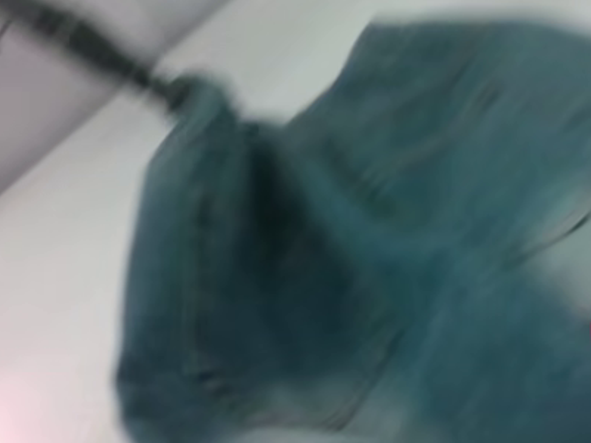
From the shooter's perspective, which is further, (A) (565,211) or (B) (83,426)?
(B) (83,426)

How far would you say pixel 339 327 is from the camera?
456mm

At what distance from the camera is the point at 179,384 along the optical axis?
1.515ft

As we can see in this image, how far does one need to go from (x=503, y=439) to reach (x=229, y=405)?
0.512ft

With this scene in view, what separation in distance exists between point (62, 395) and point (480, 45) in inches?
13.37

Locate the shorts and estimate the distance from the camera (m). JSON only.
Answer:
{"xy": [325, 276], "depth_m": 0.488}

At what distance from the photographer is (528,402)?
348mm

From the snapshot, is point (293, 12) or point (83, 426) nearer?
point (83, 426)

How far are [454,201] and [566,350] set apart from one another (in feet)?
0.47

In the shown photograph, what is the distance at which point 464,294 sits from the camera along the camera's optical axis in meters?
0.40

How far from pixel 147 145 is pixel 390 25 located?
0.25m

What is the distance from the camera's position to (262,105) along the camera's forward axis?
2.312 ft

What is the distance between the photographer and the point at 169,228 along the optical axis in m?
0.49

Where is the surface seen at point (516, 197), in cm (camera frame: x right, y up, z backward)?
(11.2, 1.2, -44.8)

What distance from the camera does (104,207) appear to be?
737 mm

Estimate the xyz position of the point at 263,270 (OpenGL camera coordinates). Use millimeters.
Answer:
(-18, -28, -514)

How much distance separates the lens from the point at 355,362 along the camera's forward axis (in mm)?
432

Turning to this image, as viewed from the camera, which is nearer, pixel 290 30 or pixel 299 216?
pixel 299 216
